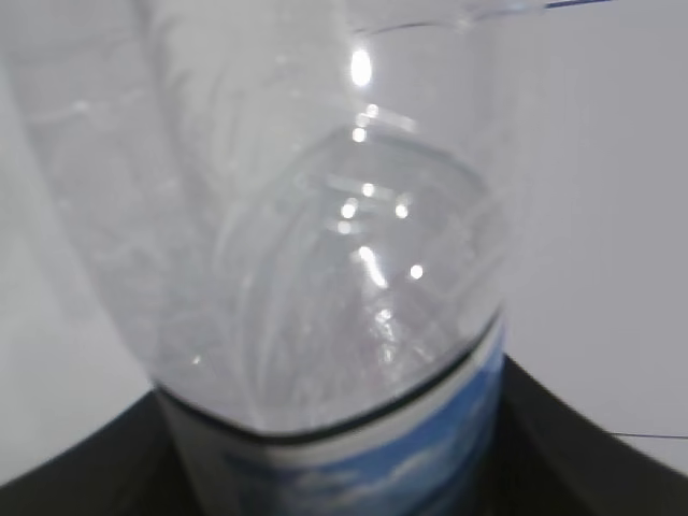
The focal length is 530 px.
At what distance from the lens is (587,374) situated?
316mm

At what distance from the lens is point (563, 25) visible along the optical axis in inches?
10.99

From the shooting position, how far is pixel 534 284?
1.030 feet

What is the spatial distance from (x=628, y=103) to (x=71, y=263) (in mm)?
343

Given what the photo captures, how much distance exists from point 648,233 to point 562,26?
121 millimetres

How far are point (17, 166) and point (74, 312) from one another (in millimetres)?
98

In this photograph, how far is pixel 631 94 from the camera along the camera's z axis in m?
0.278

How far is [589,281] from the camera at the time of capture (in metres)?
0.304

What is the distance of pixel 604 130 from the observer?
28.5 cm

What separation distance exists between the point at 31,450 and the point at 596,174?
1.150ft

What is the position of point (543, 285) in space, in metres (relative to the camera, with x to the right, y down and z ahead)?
(0.116, 0.028, 0.313)

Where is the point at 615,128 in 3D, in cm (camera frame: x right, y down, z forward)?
(14.4, -5.9, 28.4)

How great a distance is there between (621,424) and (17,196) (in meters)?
0.379

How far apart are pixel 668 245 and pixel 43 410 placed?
14.38 inches

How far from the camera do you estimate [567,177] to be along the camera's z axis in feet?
0.971

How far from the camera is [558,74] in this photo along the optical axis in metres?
0.286

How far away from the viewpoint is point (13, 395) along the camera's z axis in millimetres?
290

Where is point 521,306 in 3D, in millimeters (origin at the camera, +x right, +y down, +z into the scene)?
(106, 41, 319)
